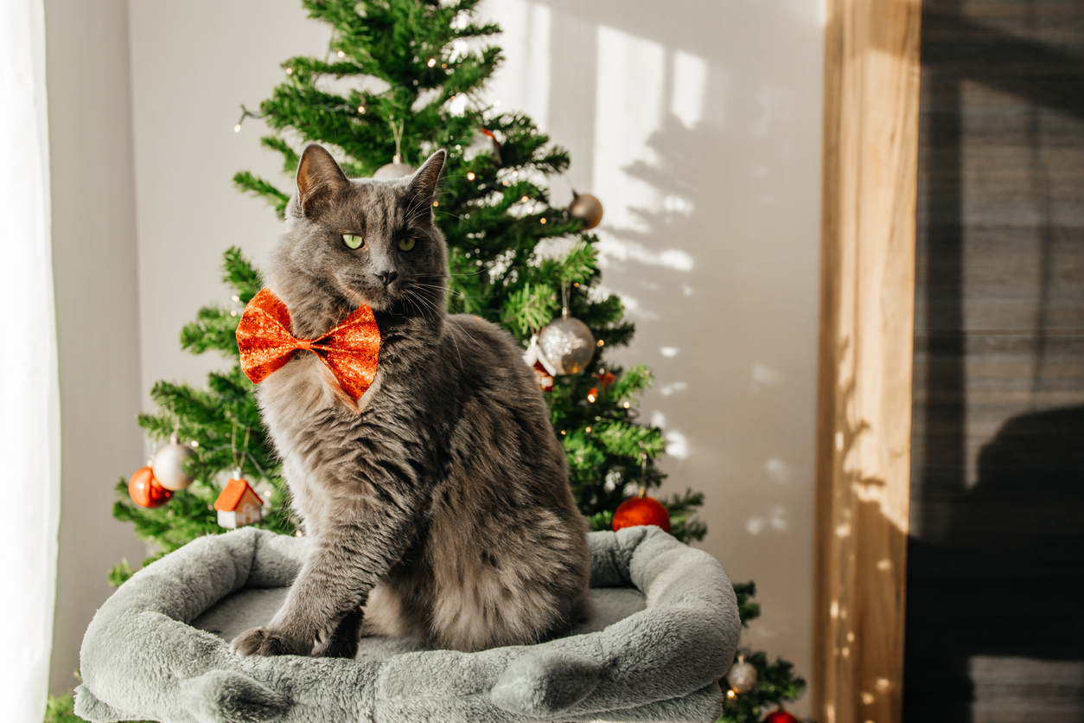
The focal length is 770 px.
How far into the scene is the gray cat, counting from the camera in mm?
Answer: 570
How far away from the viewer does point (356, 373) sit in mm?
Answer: 559
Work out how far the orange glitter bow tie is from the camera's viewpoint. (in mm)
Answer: 560
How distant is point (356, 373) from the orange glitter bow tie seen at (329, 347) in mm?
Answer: 27
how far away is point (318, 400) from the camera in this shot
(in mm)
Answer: 578
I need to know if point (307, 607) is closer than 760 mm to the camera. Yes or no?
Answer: Yes.
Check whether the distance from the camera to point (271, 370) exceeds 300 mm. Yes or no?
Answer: Yes.
